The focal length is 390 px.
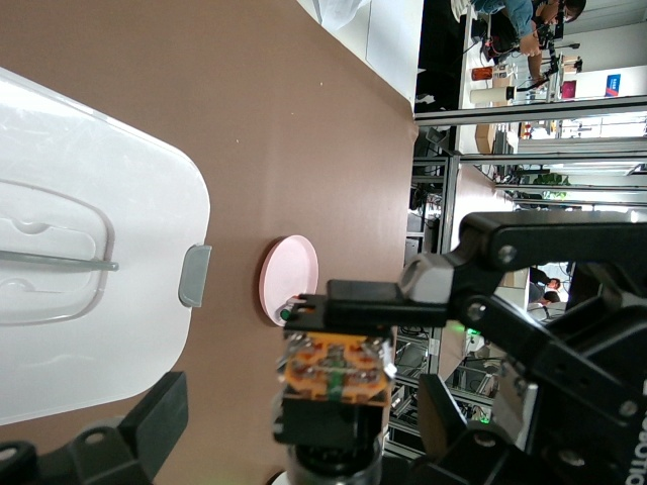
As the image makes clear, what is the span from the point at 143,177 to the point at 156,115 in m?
0.21

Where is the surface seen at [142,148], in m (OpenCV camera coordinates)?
(-0.161, -0.086, 0.339)

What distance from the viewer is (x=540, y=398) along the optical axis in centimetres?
15.3

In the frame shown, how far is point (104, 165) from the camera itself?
1.025 ft

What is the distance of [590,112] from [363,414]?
1212 mm

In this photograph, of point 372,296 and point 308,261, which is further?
point 308,261

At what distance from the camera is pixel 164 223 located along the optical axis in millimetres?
364

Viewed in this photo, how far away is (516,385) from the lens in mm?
163

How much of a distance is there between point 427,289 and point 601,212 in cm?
8.1

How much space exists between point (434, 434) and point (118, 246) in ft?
0.98

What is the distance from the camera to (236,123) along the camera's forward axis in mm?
632

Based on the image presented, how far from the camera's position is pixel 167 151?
363 mm

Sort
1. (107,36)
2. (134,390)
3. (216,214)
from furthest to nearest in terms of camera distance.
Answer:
(216,214)
(107,36)
(134,390)

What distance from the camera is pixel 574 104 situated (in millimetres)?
1069

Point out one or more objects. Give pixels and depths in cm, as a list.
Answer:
- switch (336, 369): 15.5 cm

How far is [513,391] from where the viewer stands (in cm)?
16.7

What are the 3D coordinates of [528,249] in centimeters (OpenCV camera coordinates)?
(8.0, 0.1, 15.4)

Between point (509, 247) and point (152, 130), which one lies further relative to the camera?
point (152, 130)
